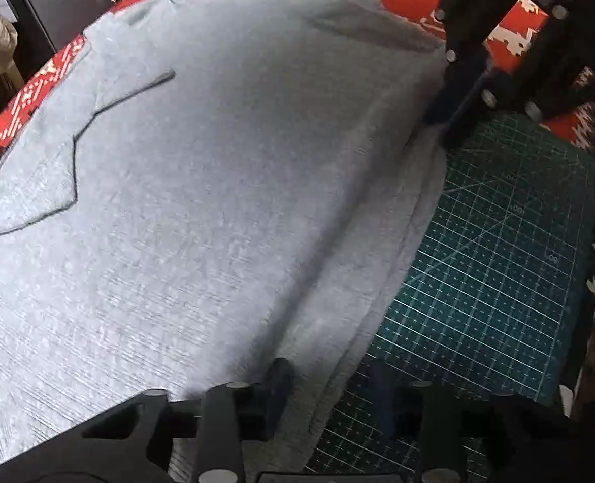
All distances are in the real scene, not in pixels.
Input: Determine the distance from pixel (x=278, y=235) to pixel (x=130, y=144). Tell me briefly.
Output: 13.5 cm
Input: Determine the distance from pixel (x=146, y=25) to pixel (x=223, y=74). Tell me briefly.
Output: 14.8 cm
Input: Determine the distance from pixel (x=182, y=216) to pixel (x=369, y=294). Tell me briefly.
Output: 11.4 cm
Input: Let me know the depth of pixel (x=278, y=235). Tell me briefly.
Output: 20.0 cm from the camera.
